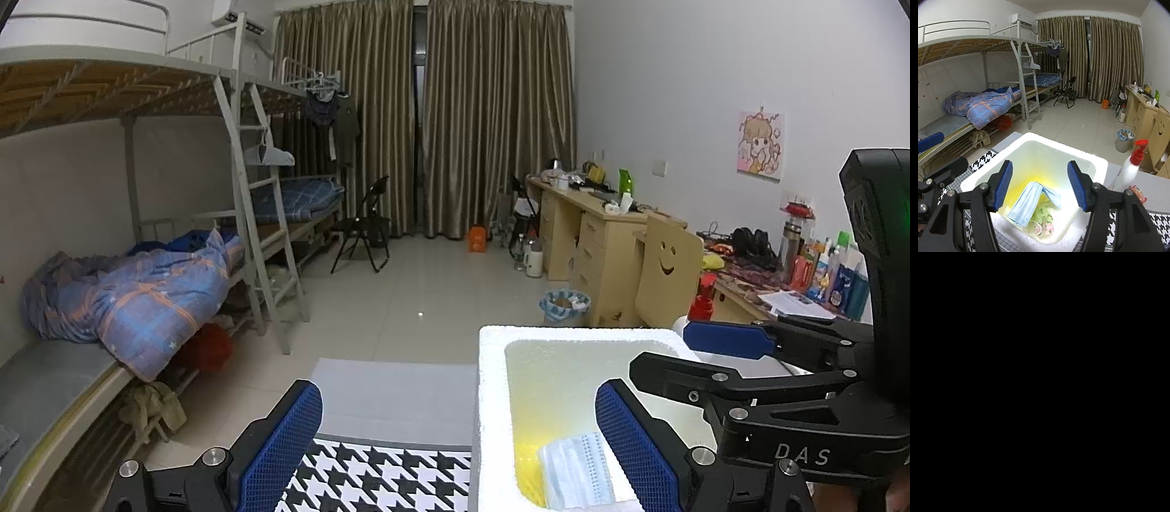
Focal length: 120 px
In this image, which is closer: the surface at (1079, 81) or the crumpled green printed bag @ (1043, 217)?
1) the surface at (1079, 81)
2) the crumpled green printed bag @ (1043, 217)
2

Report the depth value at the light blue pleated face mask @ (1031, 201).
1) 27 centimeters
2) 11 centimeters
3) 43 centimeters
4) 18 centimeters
4

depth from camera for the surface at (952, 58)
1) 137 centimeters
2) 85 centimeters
1

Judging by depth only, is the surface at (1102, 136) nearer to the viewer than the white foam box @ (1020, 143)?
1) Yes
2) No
2

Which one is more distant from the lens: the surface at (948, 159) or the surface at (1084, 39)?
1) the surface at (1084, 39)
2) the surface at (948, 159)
1

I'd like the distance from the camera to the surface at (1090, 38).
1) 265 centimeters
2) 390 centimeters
1

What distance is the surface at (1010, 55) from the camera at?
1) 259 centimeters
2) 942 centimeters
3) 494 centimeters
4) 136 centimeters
1

